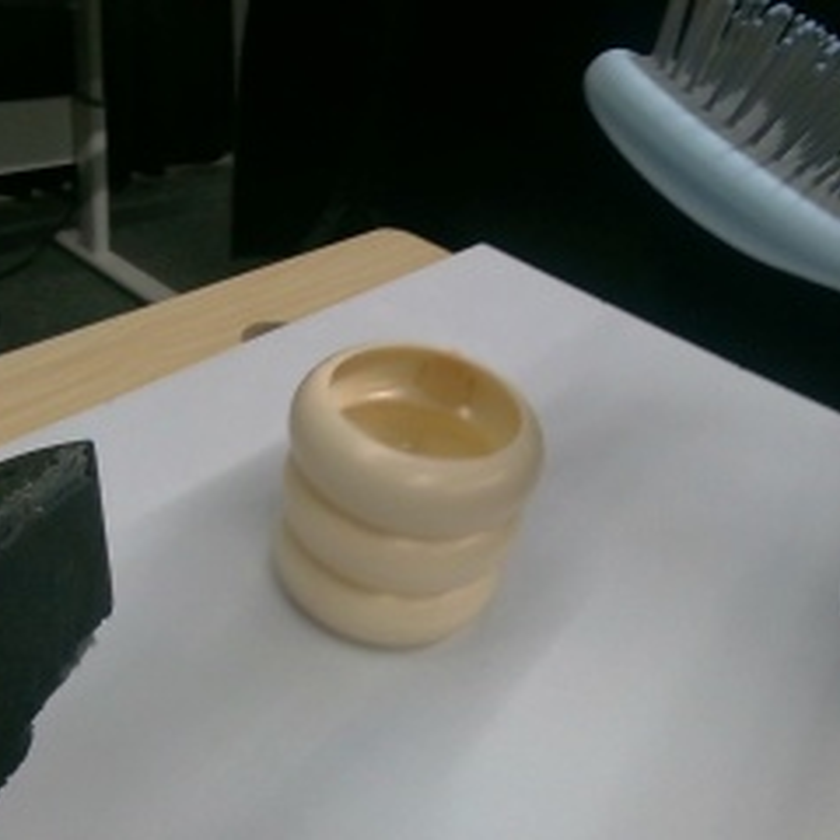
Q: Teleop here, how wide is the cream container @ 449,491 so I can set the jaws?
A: 3.7 inches
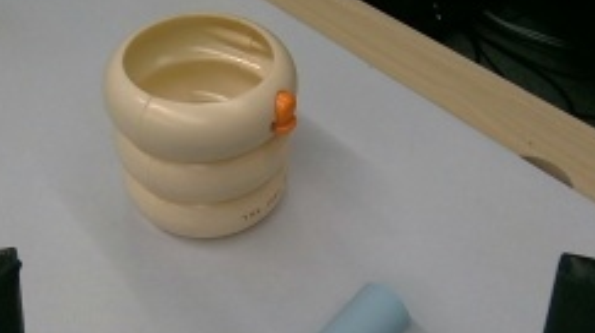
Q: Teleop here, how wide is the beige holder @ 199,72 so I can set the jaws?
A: 3.5 inches
